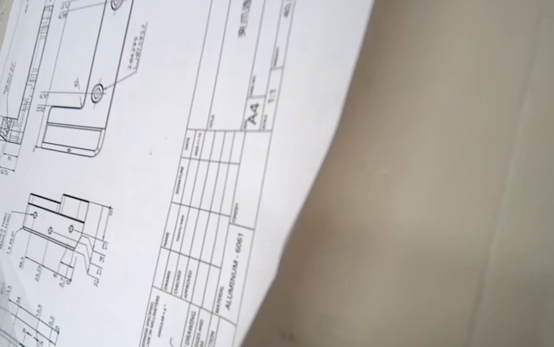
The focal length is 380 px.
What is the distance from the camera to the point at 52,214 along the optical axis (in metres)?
0.144

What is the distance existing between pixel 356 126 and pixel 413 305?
3.7 cm

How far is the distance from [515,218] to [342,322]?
0.121 ft

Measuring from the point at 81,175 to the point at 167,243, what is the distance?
2.24 inches

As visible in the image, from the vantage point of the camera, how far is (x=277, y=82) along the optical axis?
0.101 m

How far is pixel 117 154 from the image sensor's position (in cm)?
13.2

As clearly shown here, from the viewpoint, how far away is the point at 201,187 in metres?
0.109

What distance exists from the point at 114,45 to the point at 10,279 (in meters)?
0.106

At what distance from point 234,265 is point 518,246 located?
0.060 meters

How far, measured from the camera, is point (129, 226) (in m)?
0.121

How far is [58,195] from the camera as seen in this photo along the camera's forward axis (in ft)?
0.476

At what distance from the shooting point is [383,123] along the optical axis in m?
0.086

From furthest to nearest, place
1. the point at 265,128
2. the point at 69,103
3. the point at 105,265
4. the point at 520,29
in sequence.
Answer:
1. the point at 69,103
2. the point at 105,265
3. the point at 265,128
4. the point at 520,29

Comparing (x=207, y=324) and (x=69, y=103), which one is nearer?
(x=207, y=324)

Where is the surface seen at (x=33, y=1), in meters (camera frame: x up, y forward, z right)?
(0.086, 0.193, -0.132)

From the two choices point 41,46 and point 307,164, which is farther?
point 41,46

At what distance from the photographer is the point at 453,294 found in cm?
7.6

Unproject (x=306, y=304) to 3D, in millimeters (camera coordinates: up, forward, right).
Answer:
(-29, 87, 6)

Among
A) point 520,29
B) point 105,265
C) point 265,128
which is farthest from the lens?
point 105,265

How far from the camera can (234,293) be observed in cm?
9.6

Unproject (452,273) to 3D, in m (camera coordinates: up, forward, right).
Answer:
(-0.018, 0.077, 0.033)

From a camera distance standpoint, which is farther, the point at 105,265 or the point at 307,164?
the point at 105,265
